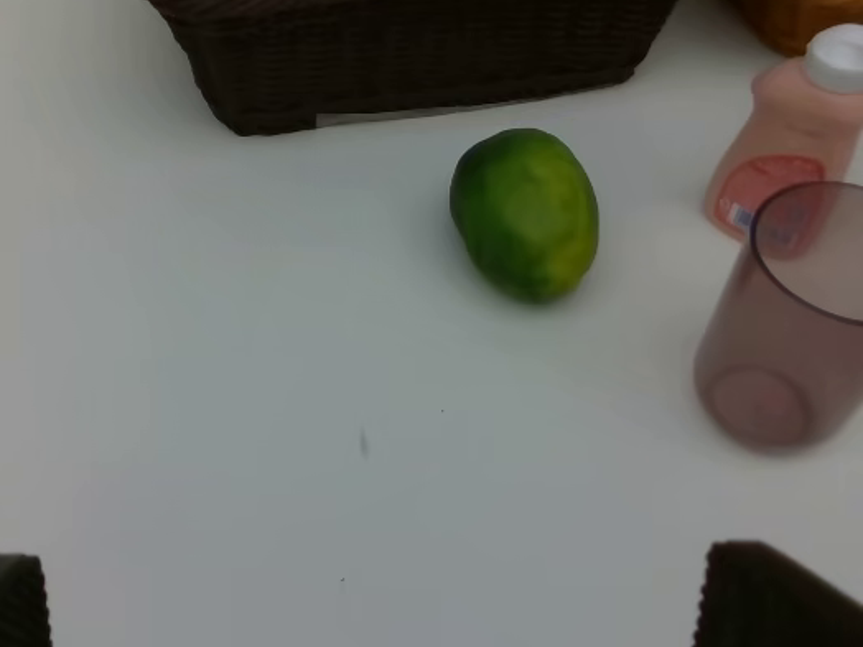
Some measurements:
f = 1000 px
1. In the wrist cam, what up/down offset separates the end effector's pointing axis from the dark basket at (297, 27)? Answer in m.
up by 0.025
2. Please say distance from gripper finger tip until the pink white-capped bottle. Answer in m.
0.382
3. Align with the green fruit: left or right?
right
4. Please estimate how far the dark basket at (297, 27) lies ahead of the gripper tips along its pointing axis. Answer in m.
0.387
